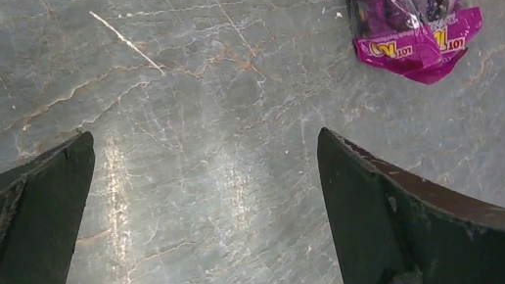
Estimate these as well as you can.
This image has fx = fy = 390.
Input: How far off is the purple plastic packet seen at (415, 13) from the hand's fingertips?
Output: My estimate: 30.1 cm.
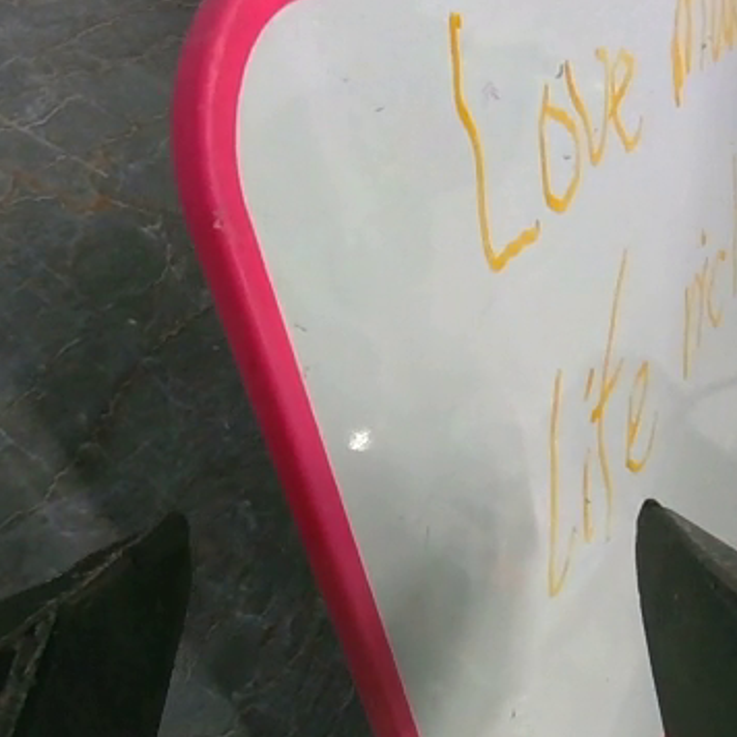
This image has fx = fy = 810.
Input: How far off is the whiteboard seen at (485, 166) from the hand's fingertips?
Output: My estimate: 6.6 cm.
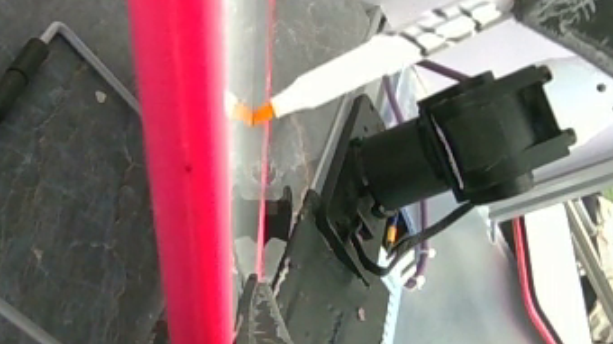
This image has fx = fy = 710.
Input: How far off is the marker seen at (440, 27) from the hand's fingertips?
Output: My estimate: 8.5 cm.
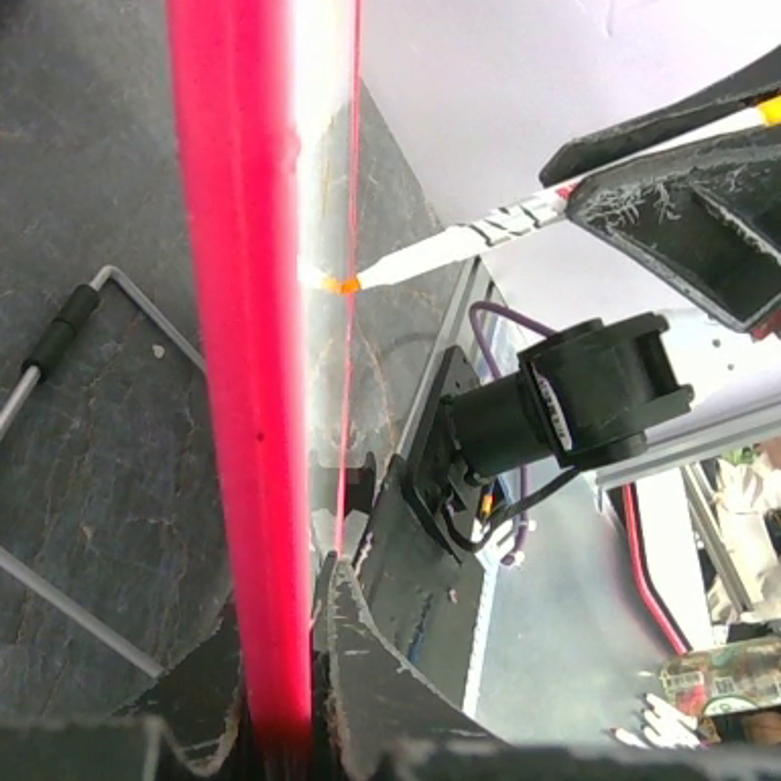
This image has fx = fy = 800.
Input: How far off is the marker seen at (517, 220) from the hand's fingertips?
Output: My estimate: 13.6 cm.
